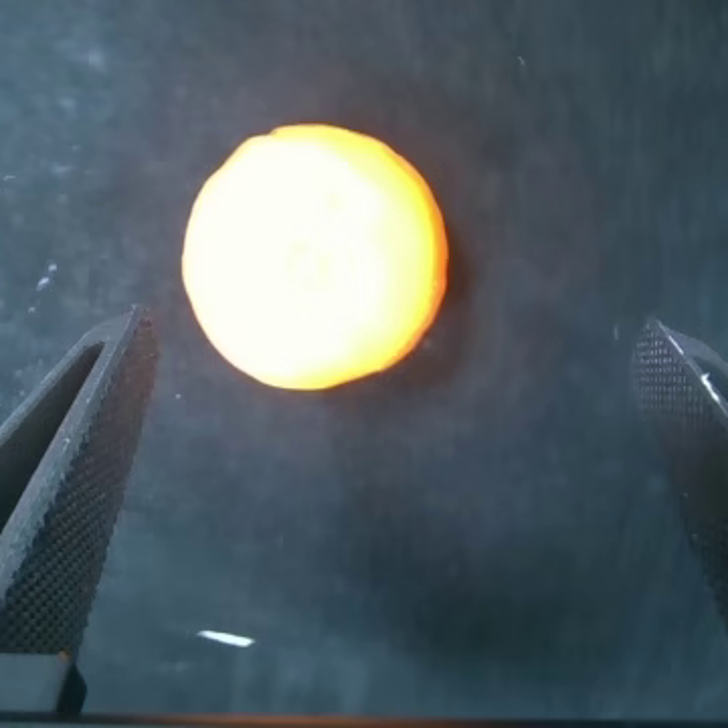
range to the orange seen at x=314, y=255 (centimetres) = 16.5
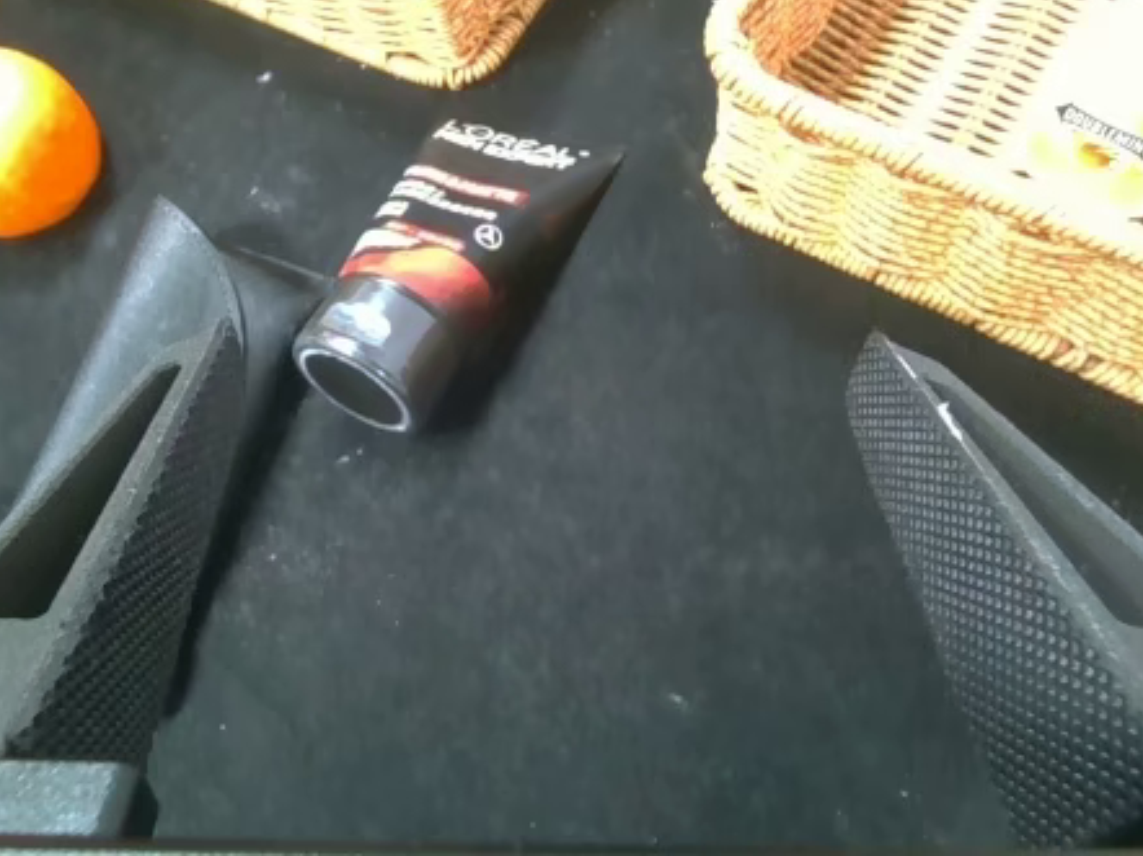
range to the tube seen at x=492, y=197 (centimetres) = 28.5
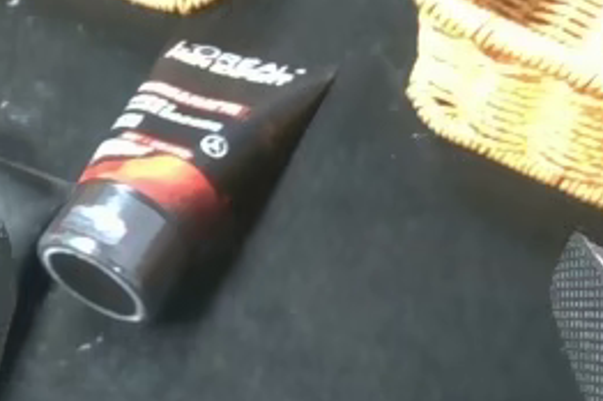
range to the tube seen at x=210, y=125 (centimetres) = 27.7
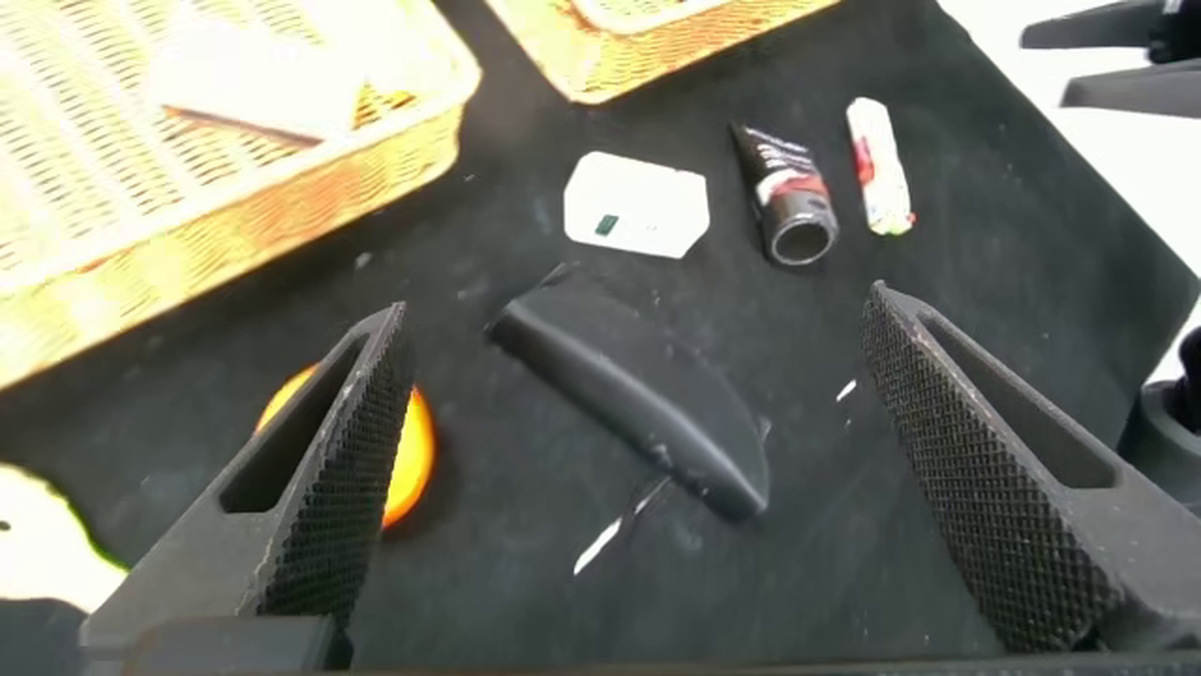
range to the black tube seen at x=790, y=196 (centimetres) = 41.6
